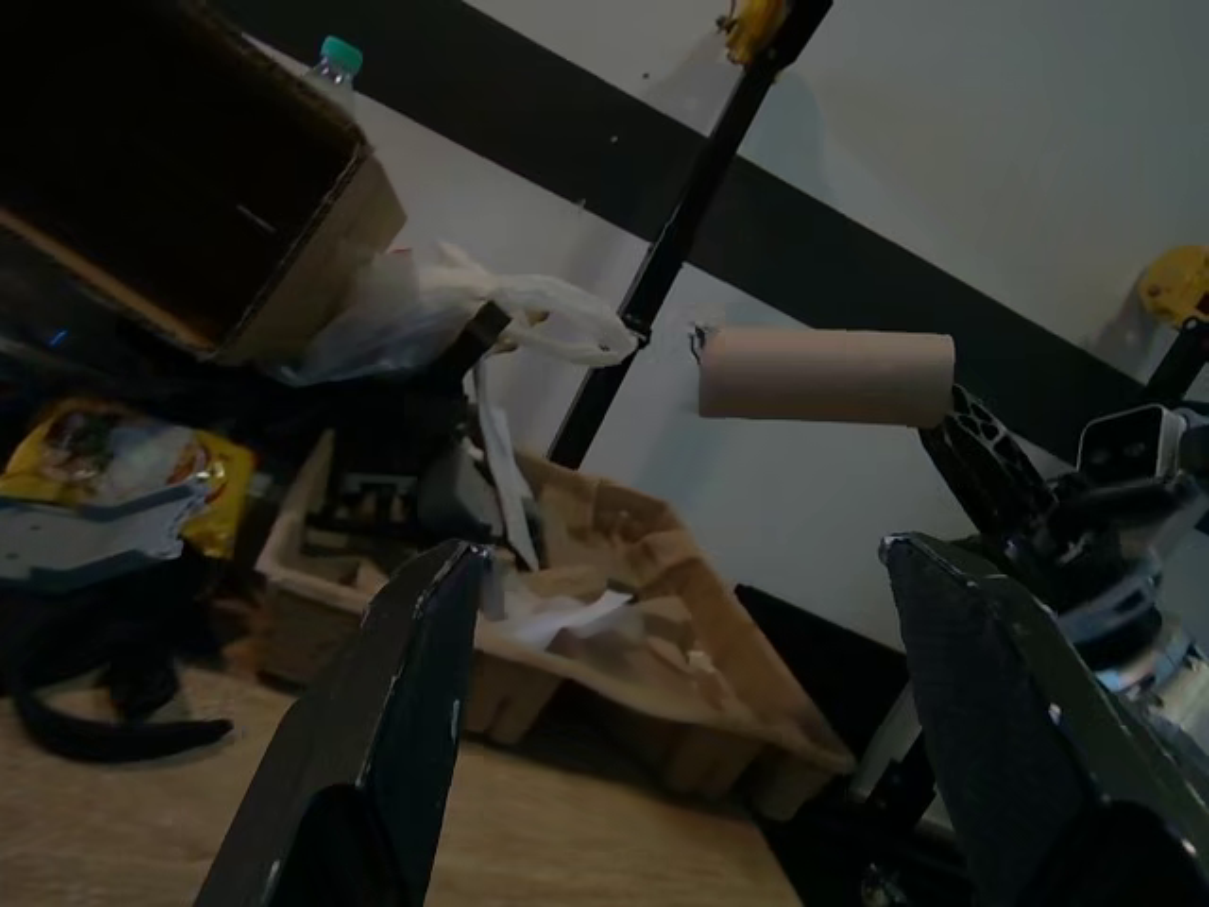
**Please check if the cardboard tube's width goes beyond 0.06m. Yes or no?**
No

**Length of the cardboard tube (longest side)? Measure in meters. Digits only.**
0.105

